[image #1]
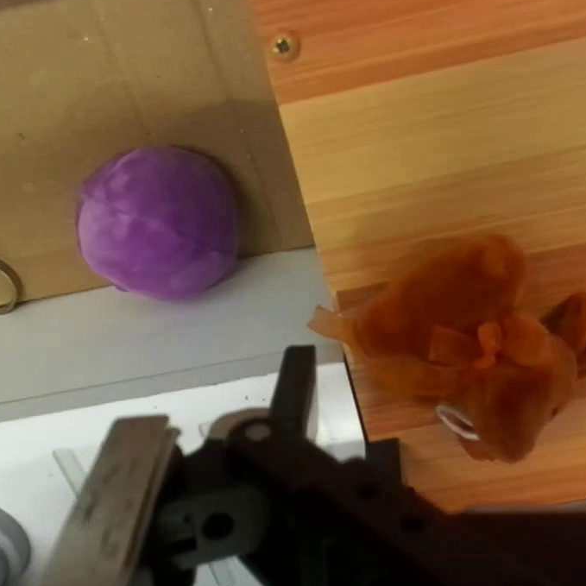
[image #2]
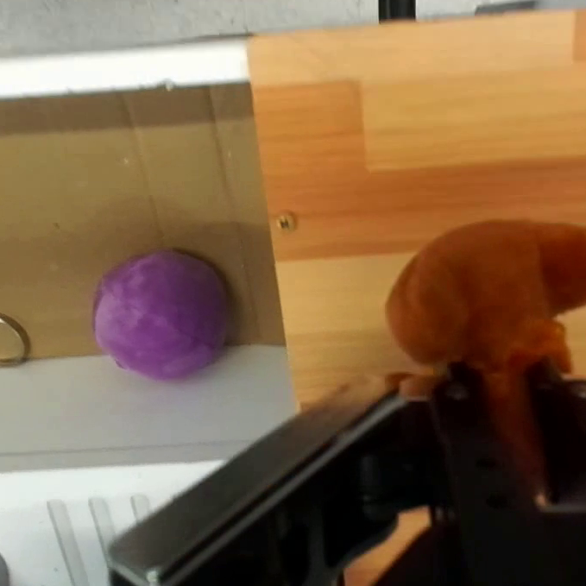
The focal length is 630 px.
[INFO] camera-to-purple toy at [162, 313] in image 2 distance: 11.9 inches
